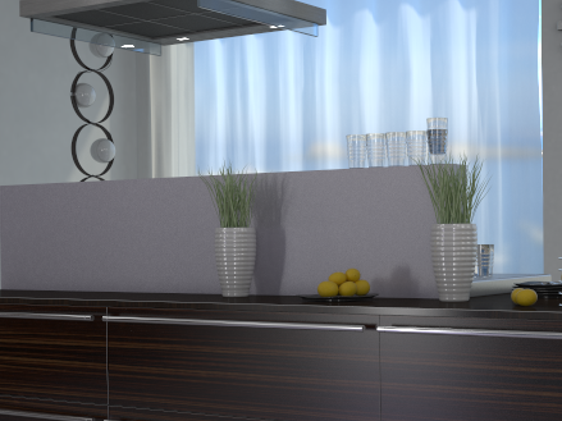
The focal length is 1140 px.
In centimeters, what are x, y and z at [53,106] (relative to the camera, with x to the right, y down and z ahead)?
(-156, -71, 803)

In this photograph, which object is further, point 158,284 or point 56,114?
point 56,114

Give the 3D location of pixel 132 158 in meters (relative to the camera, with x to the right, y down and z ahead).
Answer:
(-1.10, -0.39, 8.64)

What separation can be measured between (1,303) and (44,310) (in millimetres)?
224

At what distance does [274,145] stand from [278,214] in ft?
12.2

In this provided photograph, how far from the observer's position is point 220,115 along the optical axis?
8.09 m

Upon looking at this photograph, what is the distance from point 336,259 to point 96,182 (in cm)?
119

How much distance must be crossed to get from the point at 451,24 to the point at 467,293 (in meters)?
3.81

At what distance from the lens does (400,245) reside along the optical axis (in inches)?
151

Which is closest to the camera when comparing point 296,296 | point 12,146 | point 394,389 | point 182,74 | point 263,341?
point 394,389

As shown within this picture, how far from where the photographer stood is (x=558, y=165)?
651 cm

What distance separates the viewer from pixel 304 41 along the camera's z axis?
7.66 meters

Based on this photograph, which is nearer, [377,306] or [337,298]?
[377,306]

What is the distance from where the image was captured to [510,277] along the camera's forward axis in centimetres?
409

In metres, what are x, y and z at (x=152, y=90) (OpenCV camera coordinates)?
(-0.93, -0.88, 8.44)

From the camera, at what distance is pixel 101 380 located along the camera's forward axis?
3.98 meters

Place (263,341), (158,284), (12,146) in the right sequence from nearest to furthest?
(263,341) → (158,284) → (12,146)

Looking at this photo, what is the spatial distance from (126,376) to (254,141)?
4.19m

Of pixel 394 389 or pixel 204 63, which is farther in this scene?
pixel 204 63

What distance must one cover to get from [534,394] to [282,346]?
2.79ft

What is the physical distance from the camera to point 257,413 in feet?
11.7

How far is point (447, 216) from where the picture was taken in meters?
3.55

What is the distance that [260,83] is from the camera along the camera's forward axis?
7.87 meters
